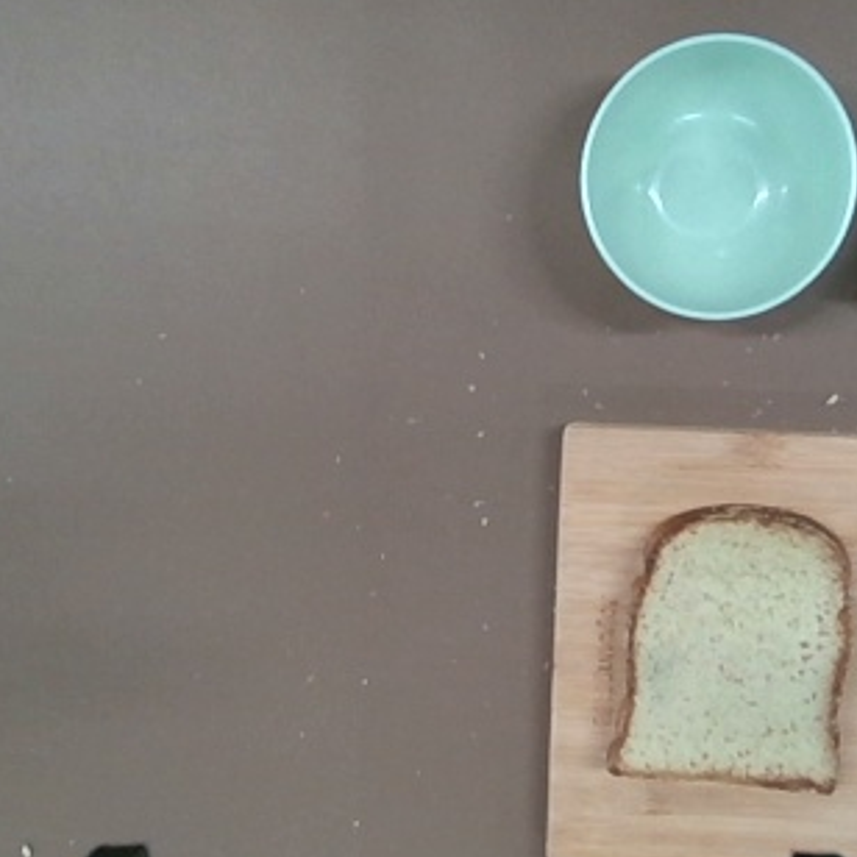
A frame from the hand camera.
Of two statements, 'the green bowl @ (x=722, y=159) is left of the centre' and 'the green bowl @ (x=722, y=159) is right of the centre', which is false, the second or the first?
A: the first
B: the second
A: the first
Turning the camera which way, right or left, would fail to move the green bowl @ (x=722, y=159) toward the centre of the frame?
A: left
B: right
A: left
